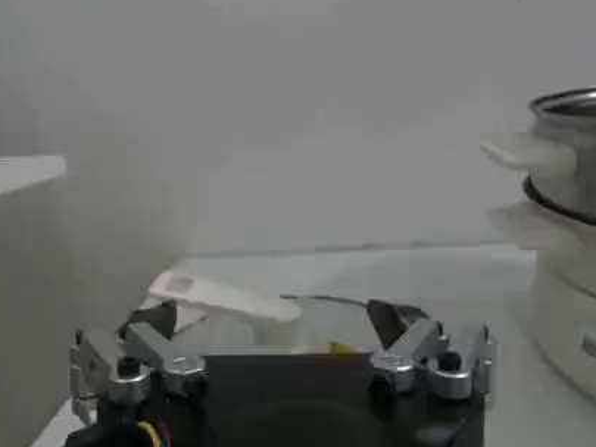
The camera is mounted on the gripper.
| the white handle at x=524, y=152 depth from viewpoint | 36.5 centimeters |
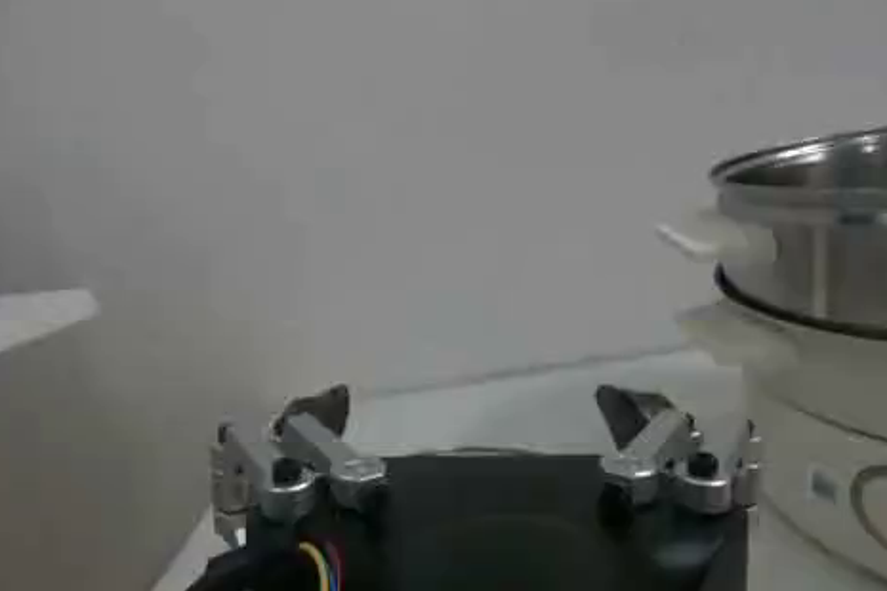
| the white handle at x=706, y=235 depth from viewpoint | 36.4 centimeters |
